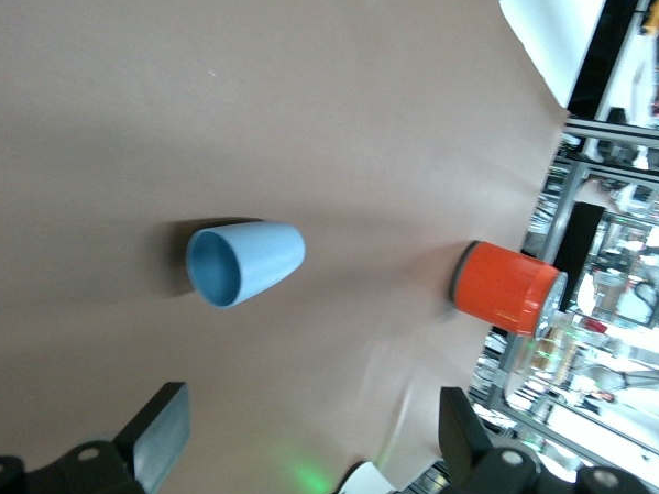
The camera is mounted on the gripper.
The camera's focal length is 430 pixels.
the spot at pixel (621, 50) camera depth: 1642 mm
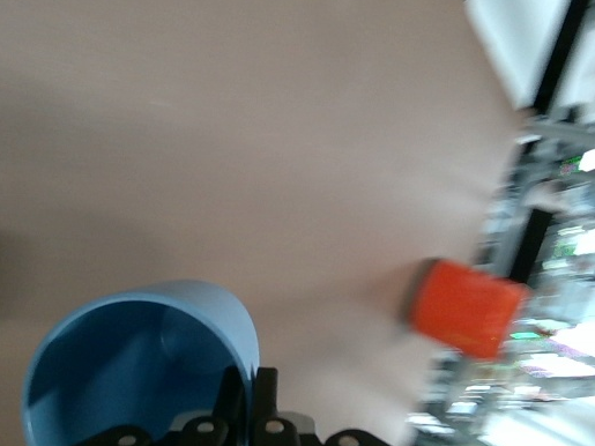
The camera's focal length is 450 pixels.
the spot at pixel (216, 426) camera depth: 118 mm
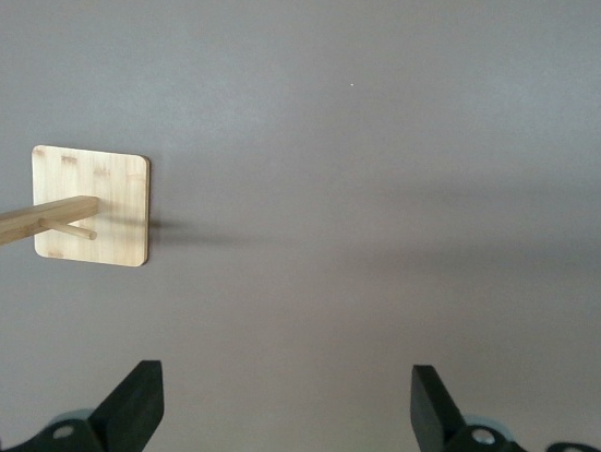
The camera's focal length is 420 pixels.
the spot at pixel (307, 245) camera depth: 613 mm
